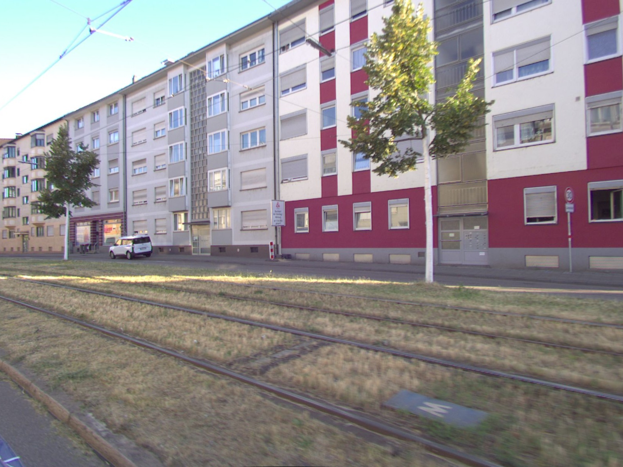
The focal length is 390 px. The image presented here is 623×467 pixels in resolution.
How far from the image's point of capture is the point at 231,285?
382 inches

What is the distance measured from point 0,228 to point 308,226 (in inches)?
2225

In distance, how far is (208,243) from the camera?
29435mm

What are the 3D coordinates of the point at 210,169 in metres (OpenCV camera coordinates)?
(-7.61, -4.68, 28.68)

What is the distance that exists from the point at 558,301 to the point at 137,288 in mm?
9149

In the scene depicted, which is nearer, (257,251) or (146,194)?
(257,251)

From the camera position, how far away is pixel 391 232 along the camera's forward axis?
2042cm

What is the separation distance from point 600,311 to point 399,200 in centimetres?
1409

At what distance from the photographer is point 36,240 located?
48.1 metres

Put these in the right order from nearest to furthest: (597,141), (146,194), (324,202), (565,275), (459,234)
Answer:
1. (565,275)
2. (597,141)
3. (459,234)
4. (324,202)
5. (146,194)

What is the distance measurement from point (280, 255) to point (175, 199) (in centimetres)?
1255

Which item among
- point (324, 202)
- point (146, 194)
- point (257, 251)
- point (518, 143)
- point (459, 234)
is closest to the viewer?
point (518, 143)

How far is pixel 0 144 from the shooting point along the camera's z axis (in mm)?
62761

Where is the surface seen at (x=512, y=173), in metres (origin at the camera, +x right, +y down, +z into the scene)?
(8.52, -2.48, 17.06)

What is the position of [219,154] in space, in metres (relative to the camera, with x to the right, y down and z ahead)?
(-6.80, -5.66, 28.13)

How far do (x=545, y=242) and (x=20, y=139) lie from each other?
62.2 m

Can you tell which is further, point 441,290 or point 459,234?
point 459,234

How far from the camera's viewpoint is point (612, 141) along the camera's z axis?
15.0 meters

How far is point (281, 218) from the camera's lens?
24.4 m

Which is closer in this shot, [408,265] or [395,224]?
[408,265]

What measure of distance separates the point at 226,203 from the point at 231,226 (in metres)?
1.62

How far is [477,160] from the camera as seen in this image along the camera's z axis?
942 inches

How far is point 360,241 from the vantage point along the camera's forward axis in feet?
70.8
